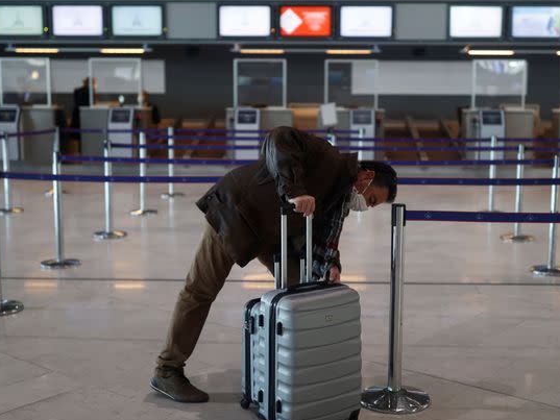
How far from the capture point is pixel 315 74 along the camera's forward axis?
2221 centimetres

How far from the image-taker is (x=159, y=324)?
18.5ft

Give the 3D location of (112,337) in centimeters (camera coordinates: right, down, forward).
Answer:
(-112, 85, 537)

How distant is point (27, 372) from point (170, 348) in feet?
3.31

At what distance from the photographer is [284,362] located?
3.67 m

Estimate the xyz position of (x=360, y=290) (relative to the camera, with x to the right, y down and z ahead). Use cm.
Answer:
(67, 67, 665)

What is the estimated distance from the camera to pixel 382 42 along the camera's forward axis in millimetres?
17278

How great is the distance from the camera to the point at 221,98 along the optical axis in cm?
2245

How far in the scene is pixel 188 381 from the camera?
4297mm

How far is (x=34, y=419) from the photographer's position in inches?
159

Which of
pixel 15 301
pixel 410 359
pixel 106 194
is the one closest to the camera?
pixel 410 359

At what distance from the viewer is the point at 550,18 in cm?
1713

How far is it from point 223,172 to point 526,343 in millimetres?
11251

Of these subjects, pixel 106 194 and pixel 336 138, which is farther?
pixel 336 138

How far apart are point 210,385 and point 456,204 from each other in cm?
797

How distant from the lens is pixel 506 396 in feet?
14.2

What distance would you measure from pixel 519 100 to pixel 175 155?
8809 mm

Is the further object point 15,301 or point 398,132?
point 398,132

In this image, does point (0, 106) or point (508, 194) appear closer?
point (508, 194)

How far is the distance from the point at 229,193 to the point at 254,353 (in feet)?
2.60

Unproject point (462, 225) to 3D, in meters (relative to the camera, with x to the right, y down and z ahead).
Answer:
(2.30, 0.20, 10.03)

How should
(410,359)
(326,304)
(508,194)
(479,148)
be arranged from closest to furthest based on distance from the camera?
1. (326,304)
2. (410,359)
3. (479,148)
4. (508,194)

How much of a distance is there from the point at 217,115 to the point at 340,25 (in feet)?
21.0
